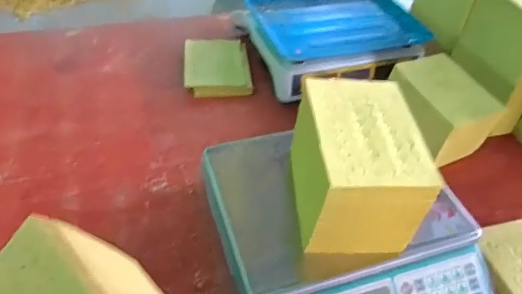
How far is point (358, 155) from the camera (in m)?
0.429
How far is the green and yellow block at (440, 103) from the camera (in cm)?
71.9
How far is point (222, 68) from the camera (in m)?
0.831
